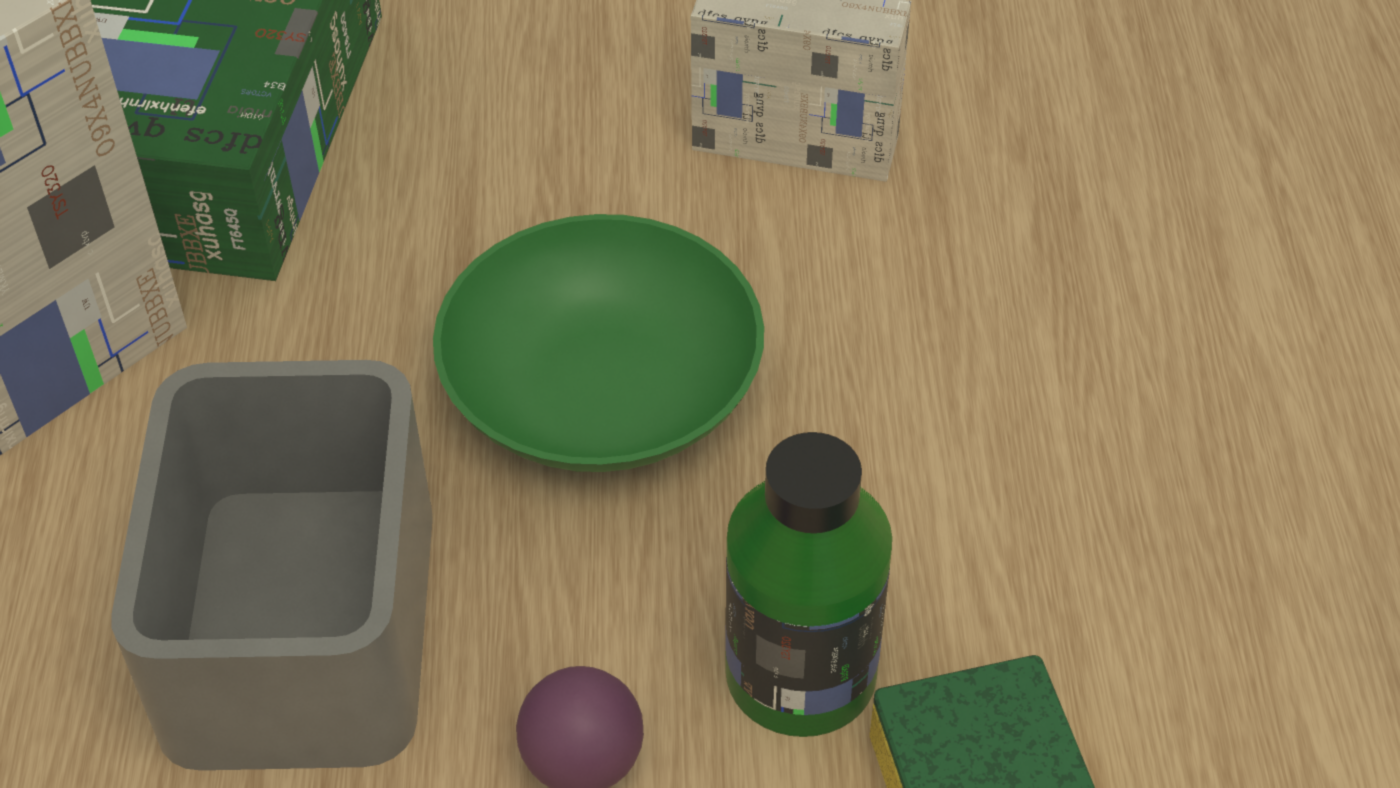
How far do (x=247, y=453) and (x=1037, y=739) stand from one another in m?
0.303

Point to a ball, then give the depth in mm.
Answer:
(579, 729), 675 mm

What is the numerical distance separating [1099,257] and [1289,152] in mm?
109

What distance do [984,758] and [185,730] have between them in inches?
10.42

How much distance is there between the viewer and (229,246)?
0.842 m

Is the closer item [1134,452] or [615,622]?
[615,622]

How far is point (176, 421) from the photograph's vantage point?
72.9 cm

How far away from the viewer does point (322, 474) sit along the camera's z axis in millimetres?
774

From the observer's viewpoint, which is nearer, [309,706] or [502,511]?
[309,706]

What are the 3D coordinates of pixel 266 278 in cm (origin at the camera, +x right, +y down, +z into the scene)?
(-17.8, -4.8, 85.4)

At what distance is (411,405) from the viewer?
723 millimetres

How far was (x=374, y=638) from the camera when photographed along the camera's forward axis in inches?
26.00

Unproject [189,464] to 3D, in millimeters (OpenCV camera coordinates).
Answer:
(-184, 25, 747)

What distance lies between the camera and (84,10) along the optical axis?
708 mm

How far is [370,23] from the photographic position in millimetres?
943

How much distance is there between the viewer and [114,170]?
2.494 feet

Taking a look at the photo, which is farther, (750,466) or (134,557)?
(750,466)

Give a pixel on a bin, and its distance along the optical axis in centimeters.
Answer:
(278, 562), 76.2 centimeters

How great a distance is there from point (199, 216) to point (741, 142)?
9.05 inches
